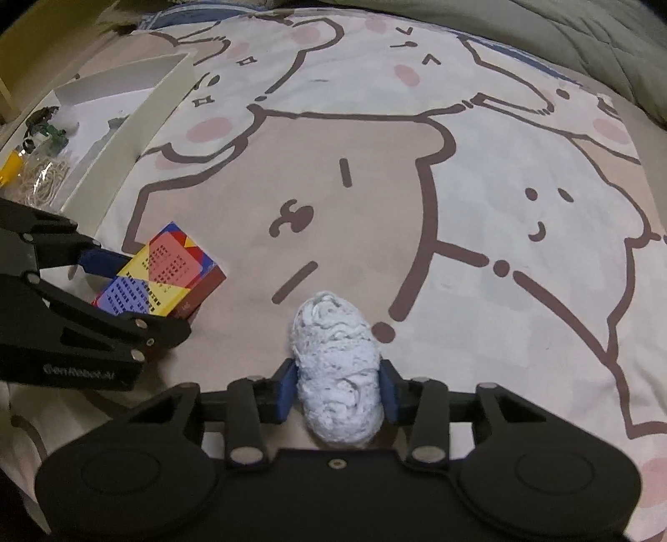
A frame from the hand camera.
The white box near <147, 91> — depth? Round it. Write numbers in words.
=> Thirty-one centimetres.
